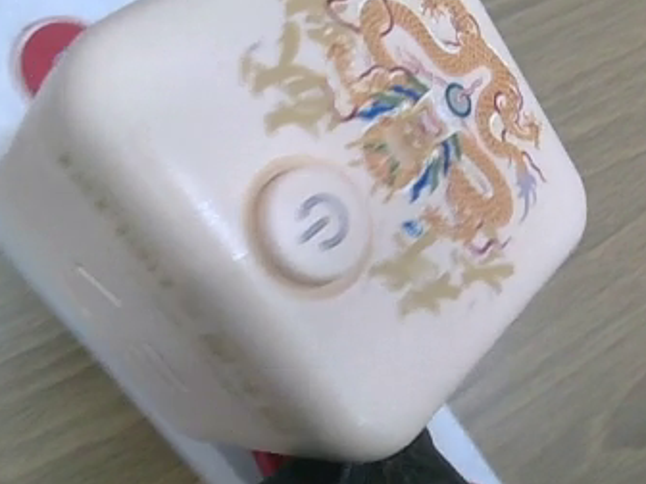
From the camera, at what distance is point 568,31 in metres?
0.177

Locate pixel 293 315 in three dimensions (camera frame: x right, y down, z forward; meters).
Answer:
(-0.003, 0.008, 0.080)

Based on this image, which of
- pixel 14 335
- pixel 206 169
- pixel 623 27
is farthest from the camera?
pixel 623 27

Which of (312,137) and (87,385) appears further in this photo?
(87,385)

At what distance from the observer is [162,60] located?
7.8 centimetres

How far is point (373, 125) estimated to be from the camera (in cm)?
8.5

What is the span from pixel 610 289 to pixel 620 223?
17 millimetres

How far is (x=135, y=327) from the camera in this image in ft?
0.324

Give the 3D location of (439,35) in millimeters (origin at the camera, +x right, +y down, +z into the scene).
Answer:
(14, -24, 91)

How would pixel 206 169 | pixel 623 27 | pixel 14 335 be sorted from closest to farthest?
pixel 206 169 < pixel 14 335 < pixel 623 27

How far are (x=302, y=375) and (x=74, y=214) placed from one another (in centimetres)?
3.2

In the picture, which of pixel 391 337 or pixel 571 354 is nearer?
pixel 391 337

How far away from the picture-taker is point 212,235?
0.078 m

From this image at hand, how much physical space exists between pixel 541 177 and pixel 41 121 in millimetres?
58

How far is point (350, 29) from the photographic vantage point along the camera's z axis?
86mm

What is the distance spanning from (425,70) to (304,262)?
0.028m

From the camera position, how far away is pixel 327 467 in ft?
0.318

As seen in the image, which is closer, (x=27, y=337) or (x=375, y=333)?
(x=375, y=333)

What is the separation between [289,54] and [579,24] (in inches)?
4.70

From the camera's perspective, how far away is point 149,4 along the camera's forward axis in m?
0.080

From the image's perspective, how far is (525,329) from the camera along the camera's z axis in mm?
178

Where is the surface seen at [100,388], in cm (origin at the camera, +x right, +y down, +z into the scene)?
(-4.3, 2.9, 15.0)
